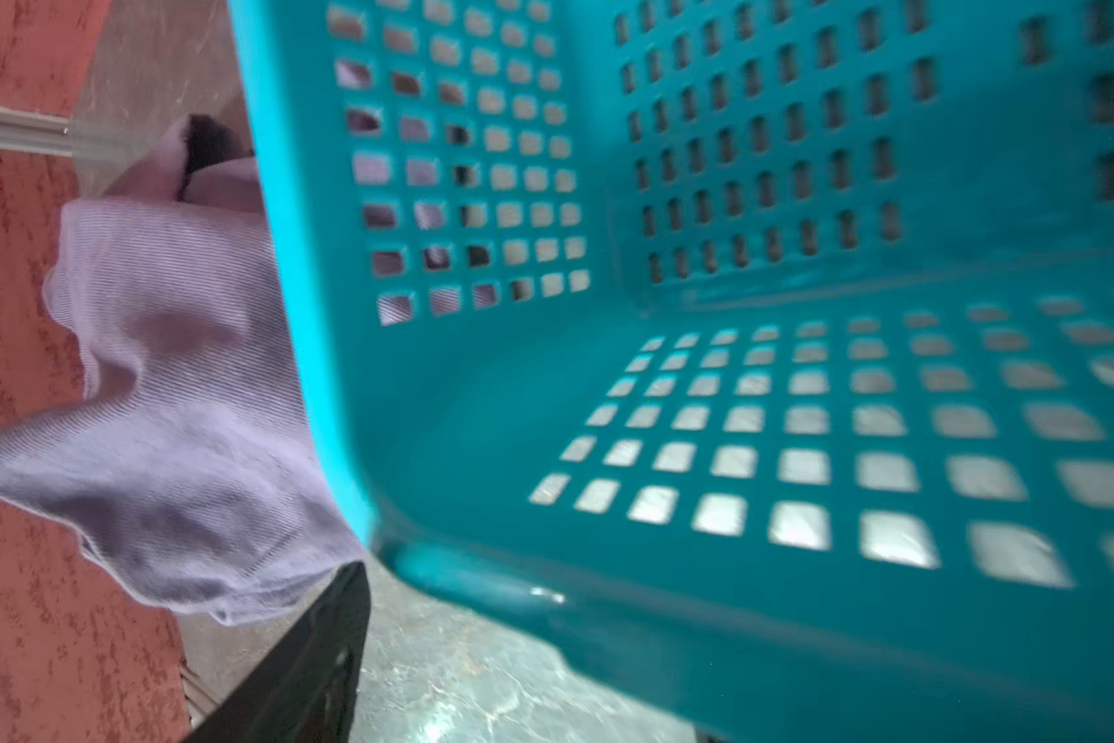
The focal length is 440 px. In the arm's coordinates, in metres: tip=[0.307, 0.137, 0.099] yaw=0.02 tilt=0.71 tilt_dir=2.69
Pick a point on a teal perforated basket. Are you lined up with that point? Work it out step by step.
Teal perforated basket: pixel (714, 231)
Where the gripper would land if lowered vertically: (667, 454)
Gap right in the image: about 0.012 m
Gap up in the image: about 0.076 m
Image right, in the arm's axes = (cos(yaw), sin(yaw)) = (cos(0.02), sin(0.02)) = (1.000, 0.020)
Image up, in the arm's axes = (-sin(yaw), cos(yaw)) = (-0.020, 1.000)
Move = gap right * image right + gap up * image up = 0.012 * (1.000, 0.020) + 0.076 * (-0.020, 1.000) = (0.010, 0.076) m
Goal = tip + move = (0.307, 0.137) + (0.010, 0.076) = (0.317, 0.213) m
Length of the move = sqrt(0.010^2 + 0.076^2) = 0.077 m
Lined up (within 0.02 m)? 0.077 >= 0.02, so no
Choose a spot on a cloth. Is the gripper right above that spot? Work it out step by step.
Cloth: pixel (175, 467)
Where the gripper would land if lowered vertically: (667, 454)
Gap right in the image: about -0.163 m
Gap up in the image: about -0.012 m
Image right, in the arm's axes = (cos(yaw), sin(yaw)) = (cos(0.02), sin(0.02)) = (1.000, 0.020)
Image up, in the arm's axes = (-sin(yaw), cos(yaw)) = (-0.020, 1.000)
Move = gap right * image right + gap up * image up = -0.163 * (1.000, 0.020) + (-0.012) * (-0.020, 1.000) = (-0.163, -0.015) m
Goal = tip + move = (0.307, 0.137) + (-0.163, -0.015) = (0.144, 0.122) m
Length of the move = sqrt((-0.163)^2 + (-0.015)^2) = 0.164 m
Lined up (within 0.02 m)? 0.164 >= 0.02, so no
